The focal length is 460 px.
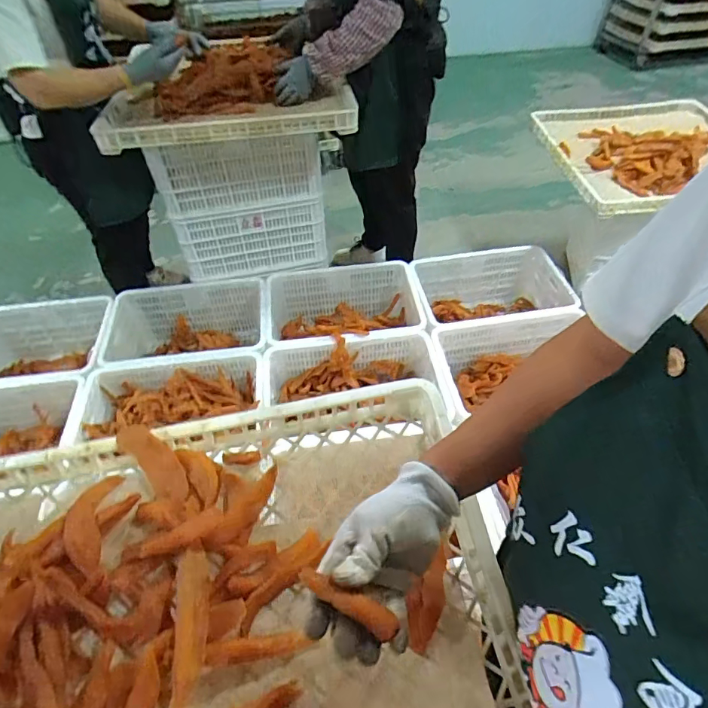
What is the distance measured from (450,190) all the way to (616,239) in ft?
2.732

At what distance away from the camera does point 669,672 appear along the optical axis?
21.9cm

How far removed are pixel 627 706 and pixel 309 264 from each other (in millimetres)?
1600

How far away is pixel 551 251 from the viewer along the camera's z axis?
2.081 m

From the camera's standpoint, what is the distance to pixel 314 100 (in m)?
1.425

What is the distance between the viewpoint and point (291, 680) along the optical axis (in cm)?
43.8

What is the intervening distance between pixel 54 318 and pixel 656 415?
196.6 centimetres

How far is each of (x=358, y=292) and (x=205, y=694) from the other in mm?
1451

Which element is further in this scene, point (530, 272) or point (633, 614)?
point (530, 272)

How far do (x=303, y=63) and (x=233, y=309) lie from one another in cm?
87.5

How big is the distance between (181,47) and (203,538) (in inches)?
59.65

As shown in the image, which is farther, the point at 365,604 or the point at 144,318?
the point at 144,318

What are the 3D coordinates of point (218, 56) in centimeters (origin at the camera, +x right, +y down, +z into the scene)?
(-47.4, -103.8, 159.5)

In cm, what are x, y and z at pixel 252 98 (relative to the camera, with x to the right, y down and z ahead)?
(-30.9, -78.0, 139.6)

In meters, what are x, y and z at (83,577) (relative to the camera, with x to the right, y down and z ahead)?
(-0.285, 0.235, 0.481)

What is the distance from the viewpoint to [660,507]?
0.228 m

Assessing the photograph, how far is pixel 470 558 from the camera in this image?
20.34 inches

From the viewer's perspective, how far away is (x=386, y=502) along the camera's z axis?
15.20 inches

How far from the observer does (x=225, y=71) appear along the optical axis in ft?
5.206

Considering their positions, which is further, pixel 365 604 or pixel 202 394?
pixel 202 394

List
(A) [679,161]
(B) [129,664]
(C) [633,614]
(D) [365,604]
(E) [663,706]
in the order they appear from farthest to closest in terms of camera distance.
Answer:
(A) [679,161], (B) [129,664], (D) [365,604], (C) [633,614], (E) [663,706]

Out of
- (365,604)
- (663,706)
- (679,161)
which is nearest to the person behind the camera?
(663,706)

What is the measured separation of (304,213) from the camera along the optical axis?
1584 mm
